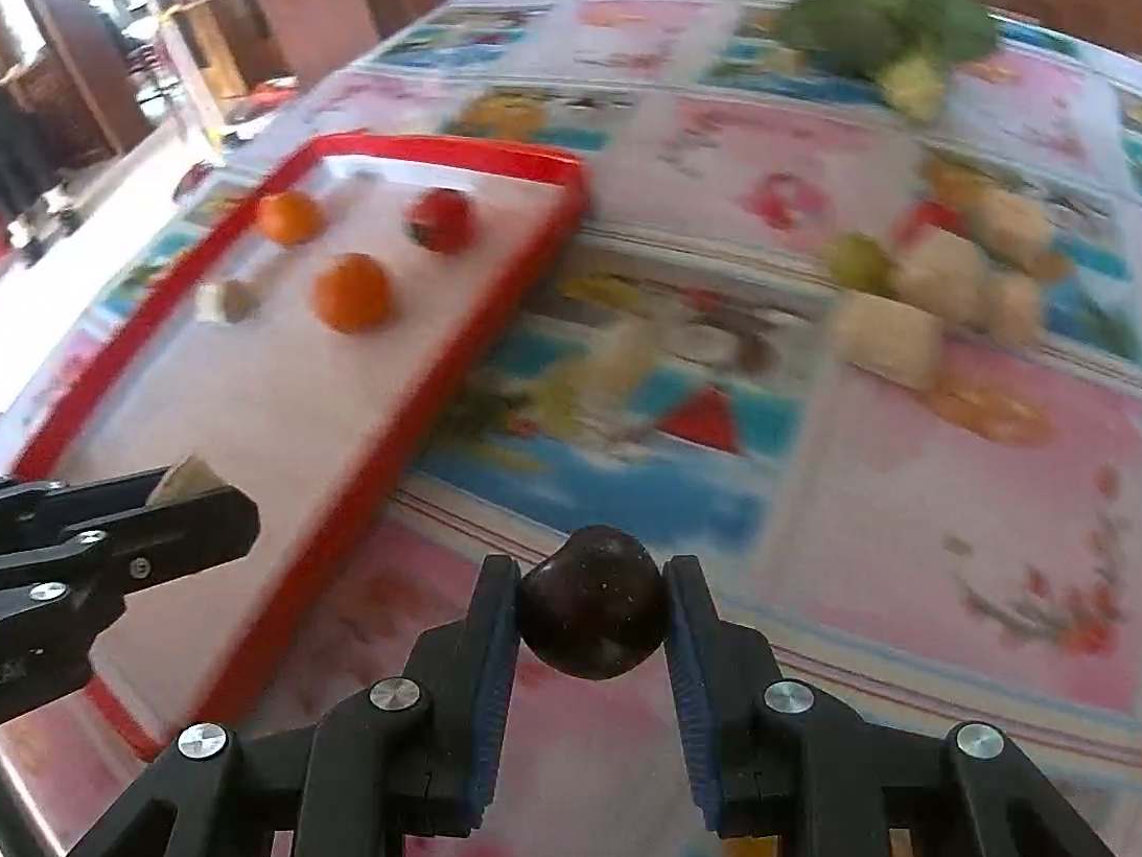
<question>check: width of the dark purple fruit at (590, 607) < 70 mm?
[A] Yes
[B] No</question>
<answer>[A]</answer>
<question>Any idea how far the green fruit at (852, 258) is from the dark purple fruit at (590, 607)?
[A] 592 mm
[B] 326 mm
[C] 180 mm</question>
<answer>[C]</answer>
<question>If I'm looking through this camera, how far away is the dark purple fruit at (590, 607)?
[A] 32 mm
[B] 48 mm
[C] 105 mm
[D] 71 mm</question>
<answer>[C]</answer>
